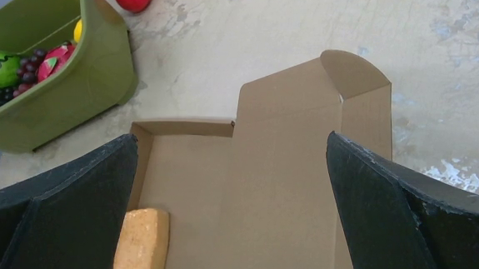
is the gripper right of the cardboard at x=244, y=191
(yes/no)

no

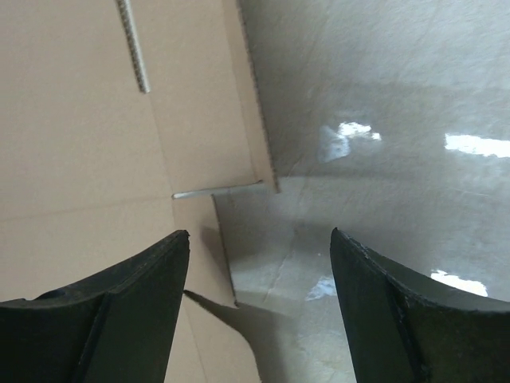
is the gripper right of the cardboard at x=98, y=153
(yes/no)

yes

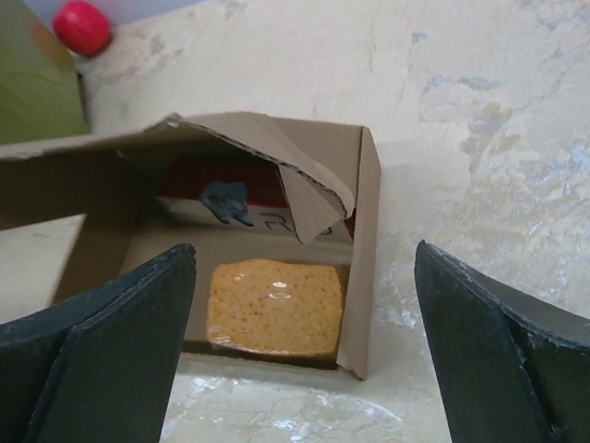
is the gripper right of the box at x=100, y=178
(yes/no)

yes

